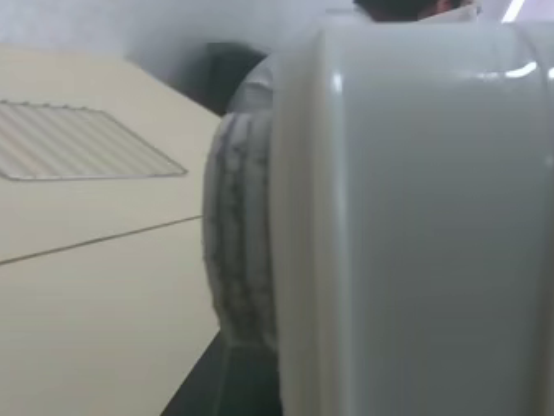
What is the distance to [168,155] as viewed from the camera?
63.2cm

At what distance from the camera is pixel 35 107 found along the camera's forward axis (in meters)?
0.577

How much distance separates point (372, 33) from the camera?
0.066 m

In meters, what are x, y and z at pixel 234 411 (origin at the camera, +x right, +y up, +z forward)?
(-0.004, -0.021, 0.065)

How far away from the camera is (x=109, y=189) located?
510 mm

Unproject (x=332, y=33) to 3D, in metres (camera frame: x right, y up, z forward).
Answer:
(0.006, 0.018, 0.066)

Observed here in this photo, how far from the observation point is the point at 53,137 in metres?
0.543

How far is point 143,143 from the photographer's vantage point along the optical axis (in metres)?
0.631

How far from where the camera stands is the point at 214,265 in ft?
0.208

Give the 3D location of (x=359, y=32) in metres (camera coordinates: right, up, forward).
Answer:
(0.008, 0.018, 0.066)

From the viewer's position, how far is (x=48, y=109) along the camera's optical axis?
23.14 inches

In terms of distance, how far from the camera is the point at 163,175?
0.588 m
